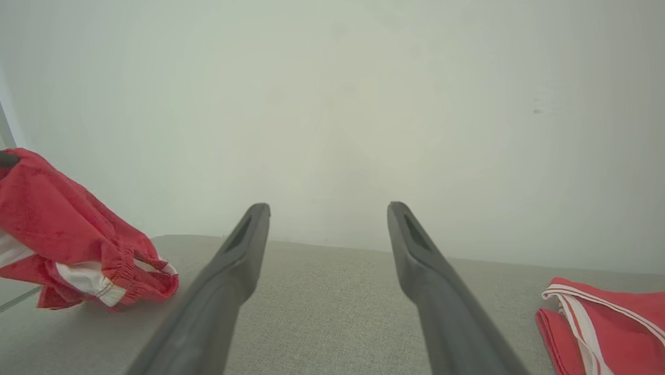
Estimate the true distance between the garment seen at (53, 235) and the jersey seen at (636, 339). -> Approximately 0.509 metres.
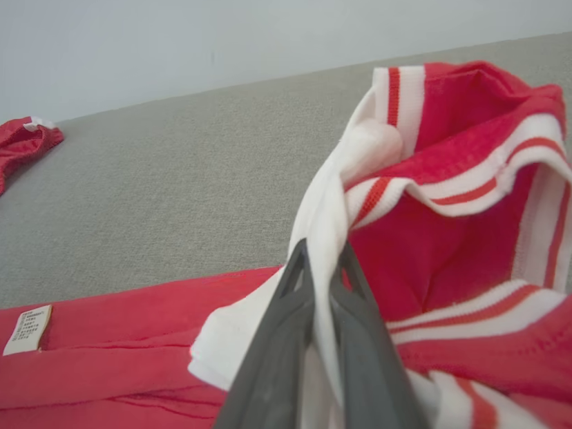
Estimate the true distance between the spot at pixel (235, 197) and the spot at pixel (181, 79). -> Approximately 0.442 metres.
